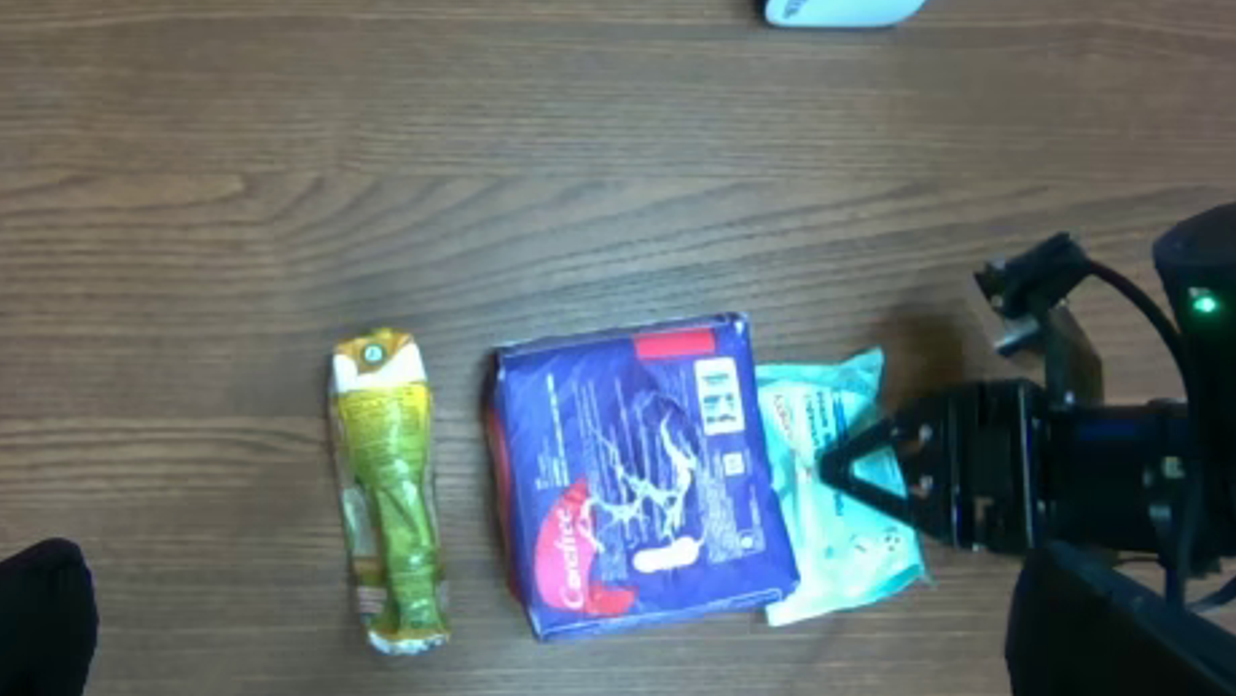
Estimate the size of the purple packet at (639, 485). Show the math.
Physical span ≈ 12.6 cm
Edges: (616, 332), (660, 622)
Apparent span = √((660 − 616)² + (622 − 332)²) = 293 px
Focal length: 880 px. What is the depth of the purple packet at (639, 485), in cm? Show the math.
Distance = focal length × physical span ÷ apparent span = 880 × 12.6 ÷ 293 = 37.8 cm
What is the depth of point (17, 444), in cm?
41.2
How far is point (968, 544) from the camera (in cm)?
34.9
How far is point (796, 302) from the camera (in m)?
0.46
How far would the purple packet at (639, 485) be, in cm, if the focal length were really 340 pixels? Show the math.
Distance = focal length × physical span ÷ apparent span = 340 × 12.6 ÷ 293 = 14.6 cm
